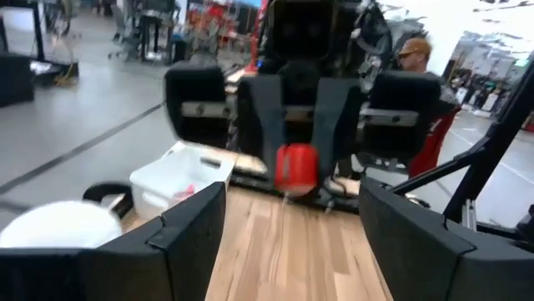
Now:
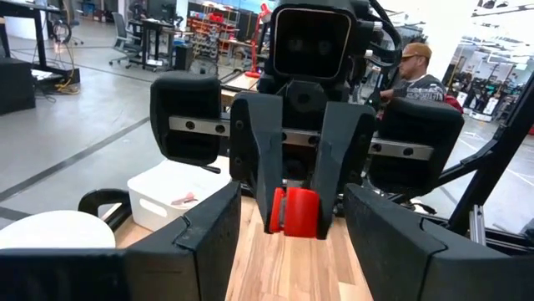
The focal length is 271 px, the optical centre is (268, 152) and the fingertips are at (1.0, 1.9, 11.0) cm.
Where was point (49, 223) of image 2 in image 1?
[53, 215]
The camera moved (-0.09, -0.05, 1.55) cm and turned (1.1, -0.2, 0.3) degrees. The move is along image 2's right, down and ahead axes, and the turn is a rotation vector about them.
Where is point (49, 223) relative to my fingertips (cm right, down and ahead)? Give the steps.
In image 1: (53, 215)
Lens distortion: small
With the camera's turn undone = (53, 215) rotated by (-1.1, 0.2, -0.3) degrees = (54, 221)
Disparity in x = 54 - 49 = 5 px, too small to triangulate
Estimated depth ≈ 24.3 cm
Right of the camera ≈ -19.9 cm
Down from the camera ≈ 6.4 cm
From the fingertips = (right, down, depth) - fingertips = (-19.9, 6.4, 24.3) - (1.0, 1.9, 11.0) = (-20.9, 4.5, 13.3) cm
If I closed now, would that point be between the fingertips? no
